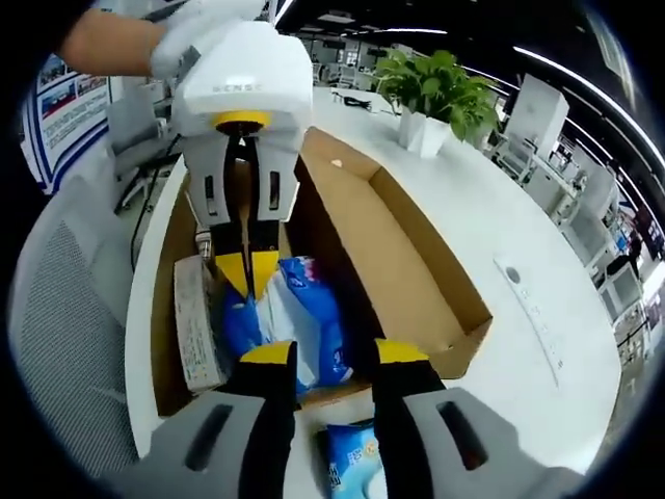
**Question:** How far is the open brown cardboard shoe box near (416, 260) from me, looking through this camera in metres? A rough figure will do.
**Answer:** 0.26

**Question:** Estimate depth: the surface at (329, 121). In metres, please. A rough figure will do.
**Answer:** 0.67

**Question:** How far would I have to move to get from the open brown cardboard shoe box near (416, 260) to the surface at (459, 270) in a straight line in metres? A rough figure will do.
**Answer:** 0.06

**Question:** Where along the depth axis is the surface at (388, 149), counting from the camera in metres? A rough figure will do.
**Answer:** 0.56

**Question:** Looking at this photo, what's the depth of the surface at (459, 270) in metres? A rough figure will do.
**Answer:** 0.23

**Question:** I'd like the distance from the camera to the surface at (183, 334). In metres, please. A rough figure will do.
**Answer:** 0.13

